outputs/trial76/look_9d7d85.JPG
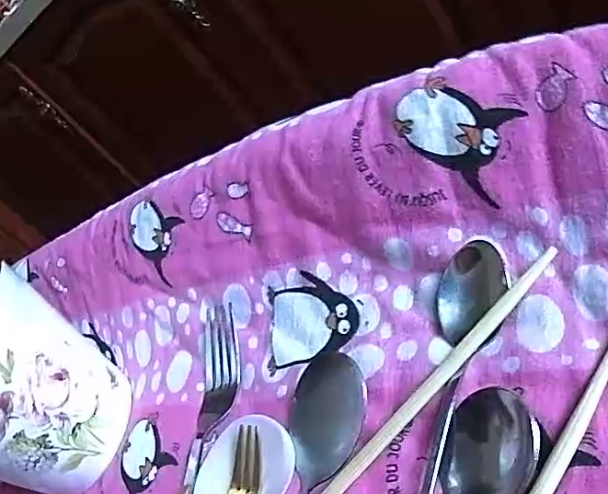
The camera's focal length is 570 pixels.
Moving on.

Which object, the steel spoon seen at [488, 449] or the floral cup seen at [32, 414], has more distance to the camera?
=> It's the floral cup.
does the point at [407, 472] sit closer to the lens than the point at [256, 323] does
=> Yep.
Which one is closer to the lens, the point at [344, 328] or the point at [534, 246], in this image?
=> It looks like the point at [534, 246] is nearer.
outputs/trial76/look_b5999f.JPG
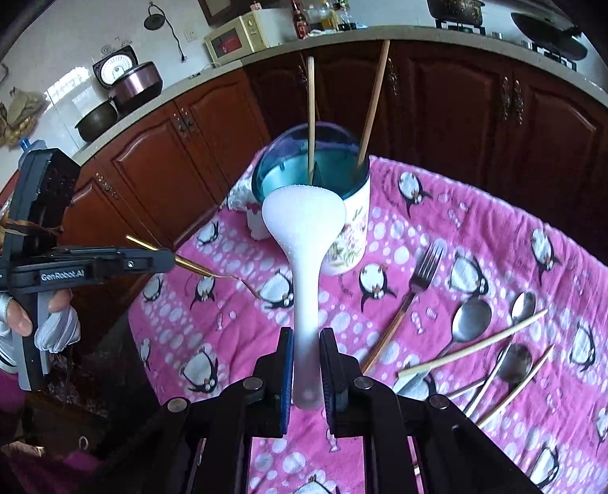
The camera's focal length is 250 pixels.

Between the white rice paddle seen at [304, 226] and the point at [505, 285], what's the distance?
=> It's about 0.24 m.
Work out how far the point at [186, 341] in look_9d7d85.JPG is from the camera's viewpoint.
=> The point at [186, 341] in look_9d7d85.JPG sits about 0.31 m away.
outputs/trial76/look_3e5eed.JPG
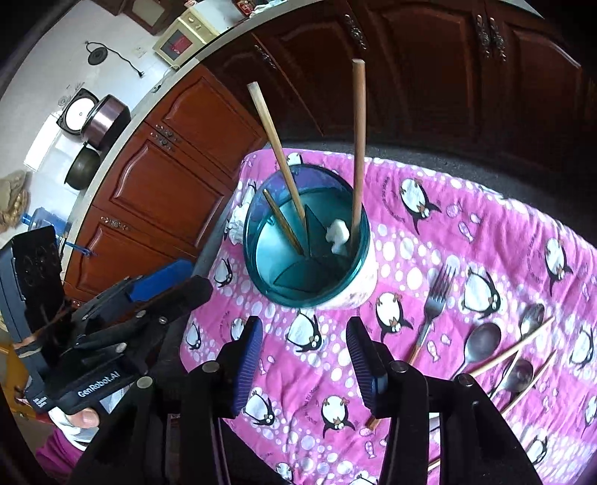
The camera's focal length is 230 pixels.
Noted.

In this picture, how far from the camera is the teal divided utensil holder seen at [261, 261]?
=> Looks like 0.23 m.
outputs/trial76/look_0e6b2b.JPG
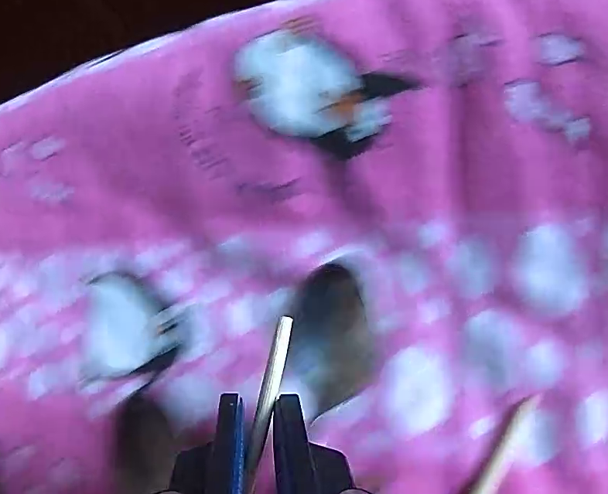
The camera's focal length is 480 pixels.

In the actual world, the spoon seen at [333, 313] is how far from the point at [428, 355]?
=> 0.03 m
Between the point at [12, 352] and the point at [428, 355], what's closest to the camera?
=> That's the point at [428, 355].
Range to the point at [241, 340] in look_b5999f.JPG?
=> About 0.26 m.
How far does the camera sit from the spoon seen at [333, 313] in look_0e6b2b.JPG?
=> Its depth is about 0.14 m.
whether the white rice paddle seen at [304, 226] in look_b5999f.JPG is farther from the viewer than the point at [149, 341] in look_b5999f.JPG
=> Nope.
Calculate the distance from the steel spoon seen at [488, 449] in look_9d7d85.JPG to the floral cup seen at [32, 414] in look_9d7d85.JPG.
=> That's roughly 0.22 m.
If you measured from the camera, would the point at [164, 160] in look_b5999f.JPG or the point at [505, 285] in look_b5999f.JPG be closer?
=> That's the point at [505, 285] in look_b5999f.JPG.
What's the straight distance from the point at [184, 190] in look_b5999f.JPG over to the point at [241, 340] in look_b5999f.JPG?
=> It's about 1.04 m.
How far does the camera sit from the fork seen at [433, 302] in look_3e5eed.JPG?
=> Its depth is about 0.23 m.
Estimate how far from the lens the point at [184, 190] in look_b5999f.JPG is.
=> Somewhere near 1.07 m.
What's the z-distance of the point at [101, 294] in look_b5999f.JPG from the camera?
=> I'd say 0.87 m.
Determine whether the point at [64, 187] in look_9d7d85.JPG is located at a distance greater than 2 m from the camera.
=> Nope.
